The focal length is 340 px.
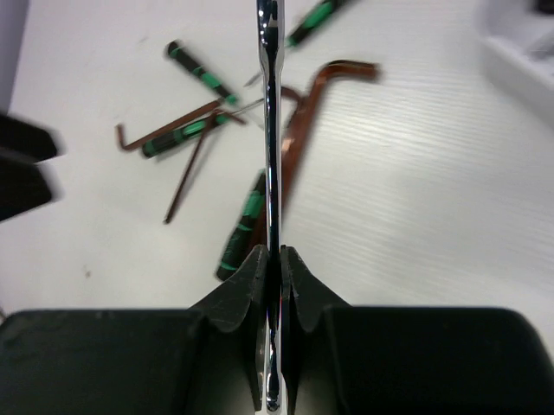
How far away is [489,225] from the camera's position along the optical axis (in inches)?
7.82

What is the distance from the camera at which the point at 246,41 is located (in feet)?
0.966

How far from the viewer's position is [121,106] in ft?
1.240

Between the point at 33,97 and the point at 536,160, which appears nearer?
the point at 536,160

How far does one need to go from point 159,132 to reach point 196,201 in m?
0.087

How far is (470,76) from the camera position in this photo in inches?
8.16

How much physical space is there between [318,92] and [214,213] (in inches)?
5.33

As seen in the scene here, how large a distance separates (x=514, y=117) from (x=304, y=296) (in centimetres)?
18.5

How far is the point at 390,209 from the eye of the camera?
0.228 meters

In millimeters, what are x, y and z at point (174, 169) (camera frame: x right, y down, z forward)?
(-97, -35, 331)

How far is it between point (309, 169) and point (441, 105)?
3.86 inches

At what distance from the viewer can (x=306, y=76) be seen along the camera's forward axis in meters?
0.264

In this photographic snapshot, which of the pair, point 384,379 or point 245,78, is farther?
point 245,78

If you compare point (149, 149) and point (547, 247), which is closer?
point (547, 247)

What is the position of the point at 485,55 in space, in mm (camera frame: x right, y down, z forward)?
(126, -90, 200)

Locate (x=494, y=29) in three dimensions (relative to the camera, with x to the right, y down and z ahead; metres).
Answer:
(0.131, -0.105, 0.200)

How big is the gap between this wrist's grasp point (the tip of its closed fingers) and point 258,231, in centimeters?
12.7

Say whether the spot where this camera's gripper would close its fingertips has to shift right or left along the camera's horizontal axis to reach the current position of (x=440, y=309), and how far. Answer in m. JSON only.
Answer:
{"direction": "right", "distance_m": 0.017}

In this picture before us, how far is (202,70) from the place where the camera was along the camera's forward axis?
12.02 inches

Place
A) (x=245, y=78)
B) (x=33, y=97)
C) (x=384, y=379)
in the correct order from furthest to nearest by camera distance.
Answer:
(x=33, y=97), (x=245, y=78), (x=384, y=379)

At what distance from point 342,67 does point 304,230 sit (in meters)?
0.121

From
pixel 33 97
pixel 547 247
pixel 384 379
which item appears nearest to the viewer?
pixel 384 379

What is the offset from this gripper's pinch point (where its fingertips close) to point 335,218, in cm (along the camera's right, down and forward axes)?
(4.4, -1.2, 9.8)

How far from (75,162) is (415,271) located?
404 mm

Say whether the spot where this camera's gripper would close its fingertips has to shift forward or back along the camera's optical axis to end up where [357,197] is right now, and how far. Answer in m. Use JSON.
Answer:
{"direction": "forward", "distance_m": 0.090}

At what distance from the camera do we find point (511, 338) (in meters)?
0.032

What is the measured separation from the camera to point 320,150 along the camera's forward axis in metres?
0.255
